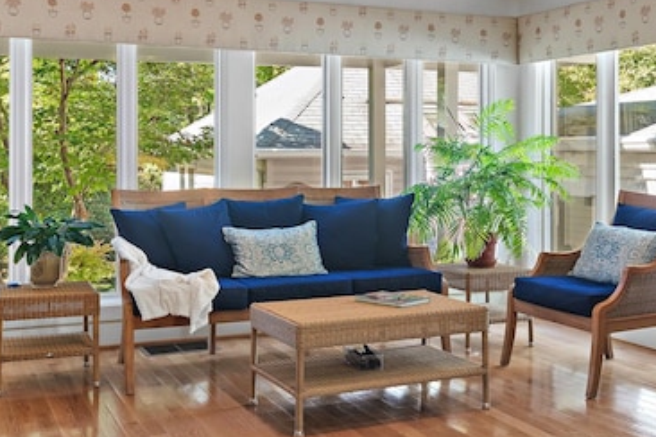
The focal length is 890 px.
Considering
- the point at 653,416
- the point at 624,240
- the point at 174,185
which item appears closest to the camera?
the point at 653,416

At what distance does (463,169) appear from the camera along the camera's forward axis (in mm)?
6548

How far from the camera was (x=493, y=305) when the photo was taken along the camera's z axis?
6361 millimetres

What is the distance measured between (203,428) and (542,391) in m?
1.70

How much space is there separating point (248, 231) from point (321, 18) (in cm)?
173

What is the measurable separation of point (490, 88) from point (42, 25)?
10.8ft

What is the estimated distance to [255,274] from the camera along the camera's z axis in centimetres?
503

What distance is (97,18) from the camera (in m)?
5.37

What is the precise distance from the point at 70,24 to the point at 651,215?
11.7 ft

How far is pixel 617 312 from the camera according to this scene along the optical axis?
4.46 metres

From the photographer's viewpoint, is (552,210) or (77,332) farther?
(552,210)

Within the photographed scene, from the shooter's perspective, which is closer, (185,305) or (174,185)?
(185,305)

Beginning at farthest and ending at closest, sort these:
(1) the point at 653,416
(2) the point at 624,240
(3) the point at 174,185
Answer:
1. (3) the point at 174,185
2. (2) the point at 624,240
3. (1) the point at 653,416

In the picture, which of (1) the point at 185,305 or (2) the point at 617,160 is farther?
(2) the point at 617,160

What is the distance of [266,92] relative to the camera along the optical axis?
6027 mm

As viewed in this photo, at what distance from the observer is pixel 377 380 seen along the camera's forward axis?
402cm

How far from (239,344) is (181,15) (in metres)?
2.11

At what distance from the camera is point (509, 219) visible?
19.3 feet

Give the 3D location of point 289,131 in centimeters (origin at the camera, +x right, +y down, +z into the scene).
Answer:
(-27, -60, 613)

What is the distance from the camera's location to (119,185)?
18.4 feet

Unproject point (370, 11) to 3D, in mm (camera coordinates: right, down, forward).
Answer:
(296, -1455, 6174)

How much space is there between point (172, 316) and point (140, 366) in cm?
64

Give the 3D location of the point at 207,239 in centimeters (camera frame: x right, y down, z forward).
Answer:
(-68, 11, 505)
